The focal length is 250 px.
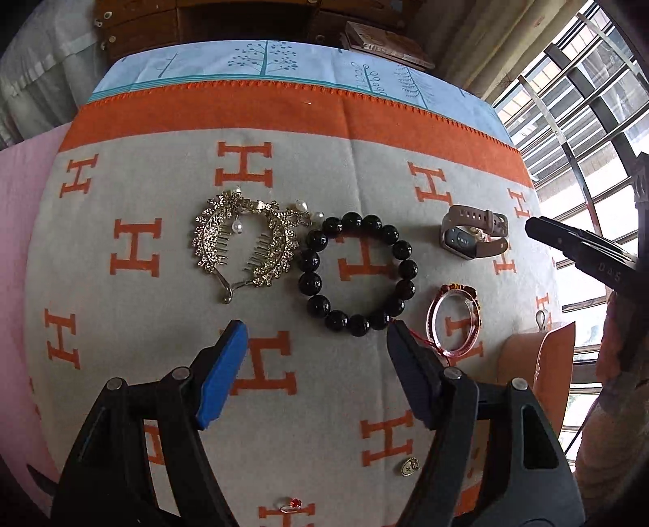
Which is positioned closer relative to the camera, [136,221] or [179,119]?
[136,221]

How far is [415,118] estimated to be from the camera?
0.261 metres

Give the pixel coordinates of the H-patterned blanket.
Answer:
(162, 170)

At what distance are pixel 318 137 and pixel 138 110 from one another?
0.675 ft

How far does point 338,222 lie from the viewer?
184mm

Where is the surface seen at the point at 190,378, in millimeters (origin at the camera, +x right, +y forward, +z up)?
(-43, 68, -41)

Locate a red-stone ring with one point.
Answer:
(292, 504)

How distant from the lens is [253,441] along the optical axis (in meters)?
0.139

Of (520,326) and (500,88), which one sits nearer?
(520,326)

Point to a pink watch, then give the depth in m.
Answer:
(475,237), 0.227 m

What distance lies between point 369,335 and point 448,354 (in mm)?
79

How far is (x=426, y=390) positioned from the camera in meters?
0.068

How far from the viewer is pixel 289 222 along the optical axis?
185mm

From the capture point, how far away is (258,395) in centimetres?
15.0

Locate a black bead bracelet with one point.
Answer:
(357, 274)

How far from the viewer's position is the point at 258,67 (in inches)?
9.26

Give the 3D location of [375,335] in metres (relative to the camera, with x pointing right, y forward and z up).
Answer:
(0.043, 0.180, -0.062)

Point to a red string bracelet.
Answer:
(454, 320)

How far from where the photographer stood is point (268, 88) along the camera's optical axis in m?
0.224

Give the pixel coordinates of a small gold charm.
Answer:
(408, 466)

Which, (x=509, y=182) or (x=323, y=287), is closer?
(x=323, y=287)

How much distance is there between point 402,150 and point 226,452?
1.047ft

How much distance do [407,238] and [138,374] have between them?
0.246m
